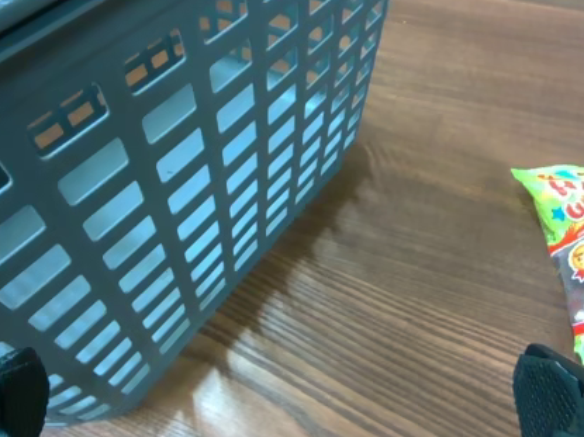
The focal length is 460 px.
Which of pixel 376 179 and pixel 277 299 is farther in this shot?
pixel 376 179

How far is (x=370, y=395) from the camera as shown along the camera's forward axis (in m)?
0.314

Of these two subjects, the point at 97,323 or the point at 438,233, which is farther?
the point at 438,233

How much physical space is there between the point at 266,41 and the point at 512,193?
307 mm

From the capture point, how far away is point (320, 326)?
1.135 ft

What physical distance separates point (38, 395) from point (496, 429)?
294 millimetres

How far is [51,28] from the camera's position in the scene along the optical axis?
10.7 centimetres

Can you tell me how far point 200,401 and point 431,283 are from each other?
19.5 centimetres

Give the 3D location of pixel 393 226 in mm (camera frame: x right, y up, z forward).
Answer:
(88, -7, 398)

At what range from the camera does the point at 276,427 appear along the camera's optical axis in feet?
1.000

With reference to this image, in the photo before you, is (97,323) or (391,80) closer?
(97,323)

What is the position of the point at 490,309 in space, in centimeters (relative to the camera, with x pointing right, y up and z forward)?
(15.0, -6.9, 34.7)

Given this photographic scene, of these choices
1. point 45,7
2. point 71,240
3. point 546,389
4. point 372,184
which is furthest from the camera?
point 372,184

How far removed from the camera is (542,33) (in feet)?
1.881

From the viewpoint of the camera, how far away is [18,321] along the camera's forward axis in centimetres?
16.5

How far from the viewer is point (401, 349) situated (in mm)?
332

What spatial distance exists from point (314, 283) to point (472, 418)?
14.4 centimetres

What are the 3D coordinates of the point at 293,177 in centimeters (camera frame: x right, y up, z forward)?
(0.1, 2.8, 31.5)

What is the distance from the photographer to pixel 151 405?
1.040 feet

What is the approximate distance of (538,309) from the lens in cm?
34.5

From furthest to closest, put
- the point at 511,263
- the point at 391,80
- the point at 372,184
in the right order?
1. the point at 391,80
2. the point at 372,184
3. the point at 511,263

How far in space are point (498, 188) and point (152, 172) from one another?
34.3 cm

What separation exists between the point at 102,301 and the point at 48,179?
7.8cm
